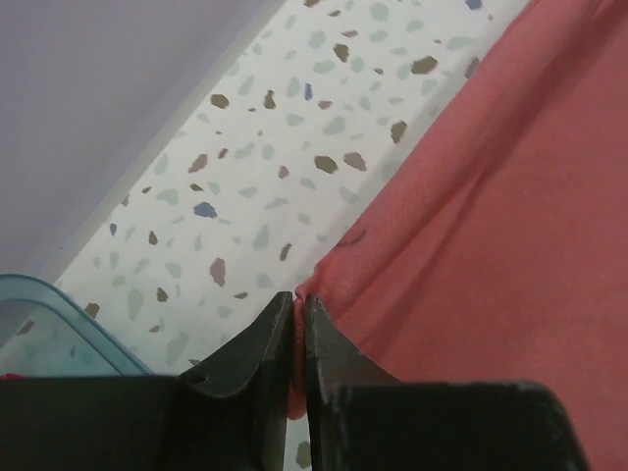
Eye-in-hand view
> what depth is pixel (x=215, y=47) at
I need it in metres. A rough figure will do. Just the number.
0.35
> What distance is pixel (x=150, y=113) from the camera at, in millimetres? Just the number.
339
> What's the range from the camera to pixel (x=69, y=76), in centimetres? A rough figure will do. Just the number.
27
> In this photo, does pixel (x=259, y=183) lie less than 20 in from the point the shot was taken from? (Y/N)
Y
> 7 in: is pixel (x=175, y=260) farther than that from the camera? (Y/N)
Y
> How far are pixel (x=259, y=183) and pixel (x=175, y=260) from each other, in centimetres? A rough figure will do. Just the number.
9
